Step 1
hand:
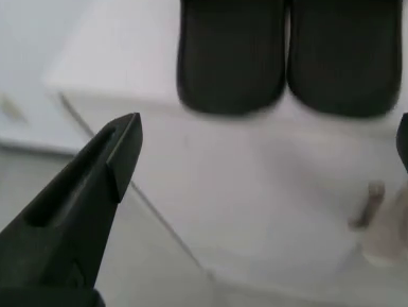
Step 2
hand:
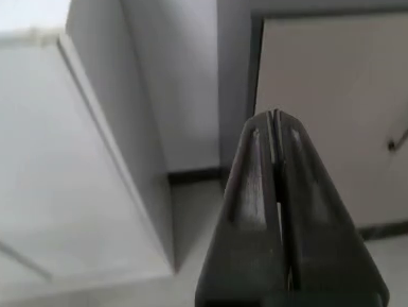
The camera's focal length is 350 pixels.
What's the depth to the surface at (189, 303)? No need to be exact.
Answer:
101 cm
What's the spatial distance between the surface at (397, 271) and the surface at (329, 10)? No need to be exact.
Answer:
98 cm
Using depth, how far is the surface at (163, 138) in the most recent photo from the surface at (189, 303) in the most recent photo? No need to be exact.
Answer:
48 cm
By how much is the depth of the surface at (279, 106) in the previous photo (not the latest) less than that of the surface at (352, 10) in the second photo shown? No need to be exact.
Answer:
19 cm
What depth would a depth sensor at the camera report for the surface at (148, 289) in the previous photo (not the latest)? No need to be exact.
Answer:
104 cm
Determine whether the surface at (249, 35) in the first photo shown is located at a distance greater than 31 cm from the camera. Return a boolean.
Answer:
false
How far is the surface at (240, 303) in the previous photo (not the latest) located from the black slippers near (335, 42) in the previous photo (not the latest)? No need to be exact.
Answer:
89 cm
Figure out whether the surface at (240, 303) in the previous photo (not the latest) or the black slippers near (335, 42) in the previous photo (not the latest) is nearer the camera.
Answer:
the black slippers near (335, 42) in the previous photo (not the latest)
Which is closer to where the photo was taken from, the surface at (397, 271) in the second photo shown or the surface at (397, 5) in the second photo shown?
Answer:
the surface at (397, 5) in the second photo shown
